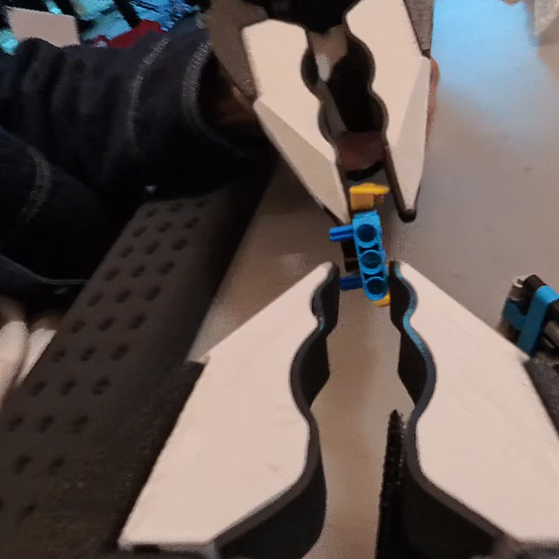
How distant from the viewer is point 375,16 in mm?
194

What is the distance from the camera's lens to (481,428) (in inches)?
2.86

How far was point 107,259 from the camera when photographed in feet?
1.178

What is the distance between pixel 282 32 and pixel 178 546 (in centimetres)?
19.5

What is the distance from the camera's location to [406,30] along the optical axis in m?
0.186

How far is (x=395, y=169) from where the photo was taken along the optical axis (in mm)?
163

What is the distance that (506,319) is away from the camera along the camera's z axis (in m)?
0.183

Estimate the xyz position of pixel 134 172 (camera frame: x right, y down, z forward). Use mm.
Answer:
(-103, -79, 391)

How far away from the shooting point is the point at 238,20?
0.698 feet

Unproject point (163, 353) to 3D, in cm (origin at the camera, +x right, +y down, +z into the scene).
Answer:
(-6.1, 4.2, 27.7)

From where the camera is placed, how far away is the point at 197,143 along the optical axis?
0.345 meters

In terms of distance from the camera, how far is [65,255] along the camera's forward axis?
0.437 m

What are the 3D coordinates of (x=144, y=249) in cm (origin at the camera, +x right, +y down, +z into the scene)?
(-8.7, -1.9, 34.7)
